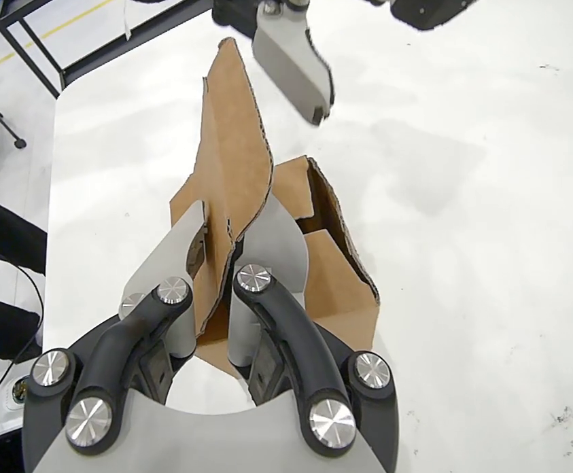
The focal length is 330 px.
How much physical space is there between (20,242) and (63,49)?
7.304 feet

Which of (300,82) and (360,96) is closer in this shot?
(300,82)

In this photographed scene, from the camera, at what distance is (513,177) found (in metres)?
0.237

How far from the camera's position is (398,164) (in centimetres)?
25.8

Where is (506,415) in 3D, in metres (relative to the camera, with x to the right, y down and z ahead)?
(0.103, 0.086, 0.176)

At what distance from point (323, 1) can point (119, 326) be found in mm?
470

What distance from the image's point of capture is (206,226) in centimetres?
11.6

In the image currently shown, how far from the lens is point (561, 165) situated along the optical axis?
9.29 inches

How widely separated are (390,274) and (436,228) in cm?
4.5

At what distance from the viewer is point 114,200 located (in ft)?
0.959

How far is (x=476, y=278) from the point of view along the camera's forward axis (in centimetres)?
21.0

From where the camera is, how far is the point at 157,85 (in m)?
0.384

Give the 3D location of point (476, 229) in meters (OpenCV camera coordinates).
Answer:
(0.116, -0.003, 0.224)

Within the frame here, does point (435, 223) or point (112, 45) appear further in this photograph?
point (112, 45)

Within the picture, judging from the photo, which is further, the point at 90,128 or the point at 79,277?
the point at 90,128

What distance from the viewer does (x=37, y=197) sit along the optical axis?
50.33 inches

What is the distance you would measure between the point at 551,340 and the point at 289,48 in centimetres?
19.5
